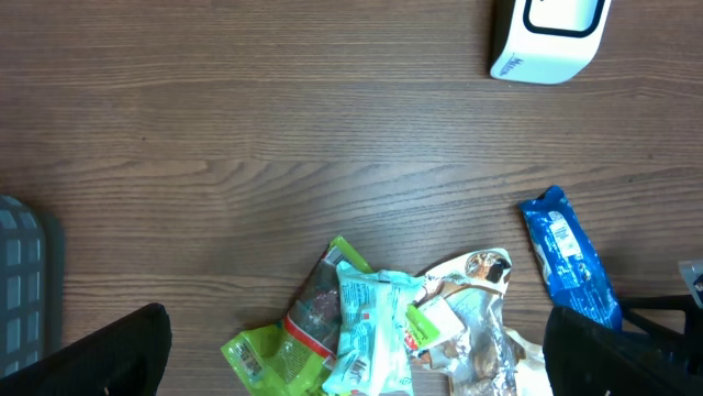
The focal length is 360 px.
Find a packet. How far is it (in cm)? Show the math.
Location: (575, 275)
Opposite edges: (544, 276), (597, 253)
Apparent size = sqrt((597 - 544)^2 + (276 - 253)^2) = 58 px
Real size ≈ 5.6 cm
Depth = focal length * real size / apparent size = 360 * 5.6 / 58 = 34.8 cm
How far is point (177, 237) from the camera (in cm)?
38.4
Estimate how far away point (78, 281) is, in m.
0.38
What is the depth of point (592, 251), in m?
0.36
